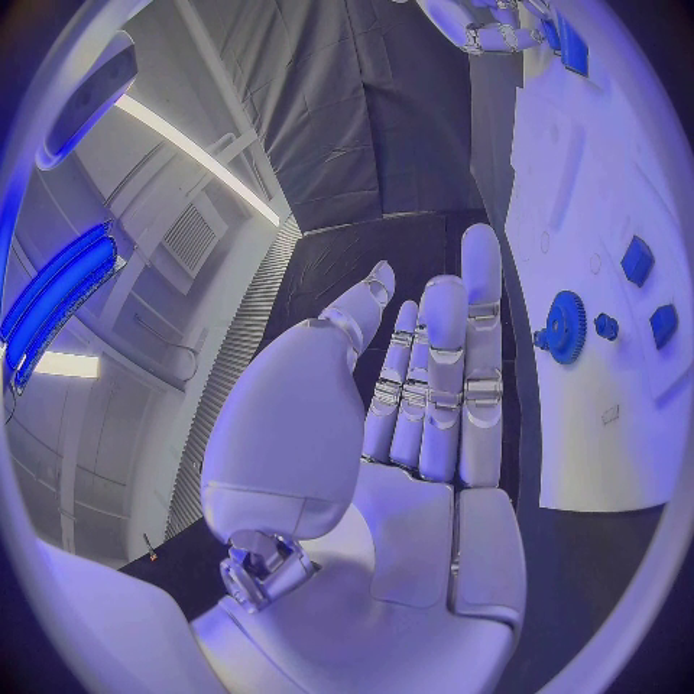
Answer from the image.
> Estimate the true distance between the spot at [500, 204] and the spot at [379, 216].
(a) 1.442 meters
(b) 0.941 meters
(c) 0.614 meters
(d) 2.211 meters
(b)
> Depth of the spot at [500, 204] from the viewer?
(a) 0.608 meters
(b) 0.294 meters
(b)
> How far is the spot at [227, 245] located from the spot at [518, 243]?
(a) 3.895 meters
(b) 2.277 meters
(b)
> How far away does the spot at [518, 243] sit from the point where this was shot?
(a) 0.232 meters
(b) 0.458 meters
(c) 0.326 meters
(a)
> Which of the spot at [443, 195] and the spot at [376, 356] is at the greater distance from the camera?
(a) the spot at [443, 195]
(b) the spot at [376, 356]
(a)
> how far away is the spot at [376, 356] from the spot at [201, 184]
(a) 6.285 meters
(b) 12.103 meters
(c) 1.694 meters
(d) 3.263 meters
(c)
